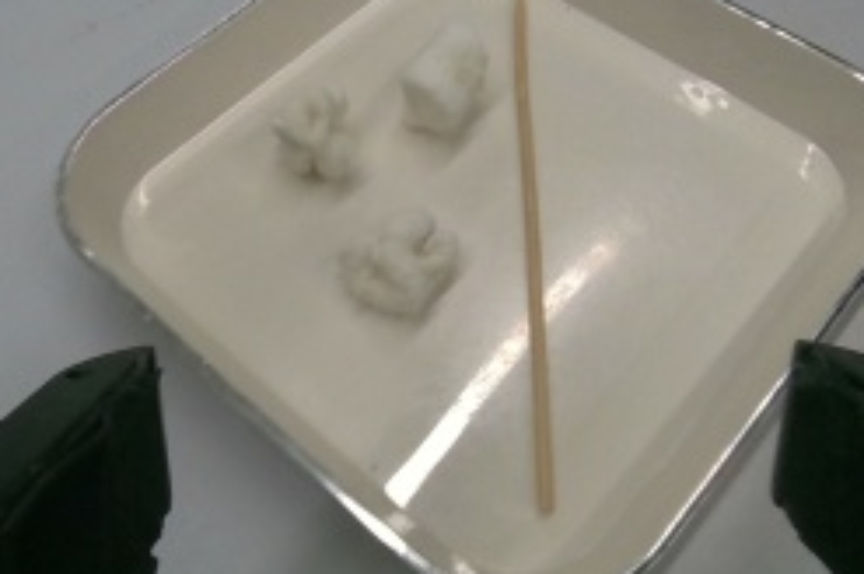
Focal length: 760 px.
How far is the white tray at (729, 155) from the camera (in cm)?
17.3
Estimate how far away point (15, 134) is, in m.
0.196
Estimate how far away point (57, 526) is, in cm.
7.0
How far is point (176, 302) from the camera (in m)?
0.170
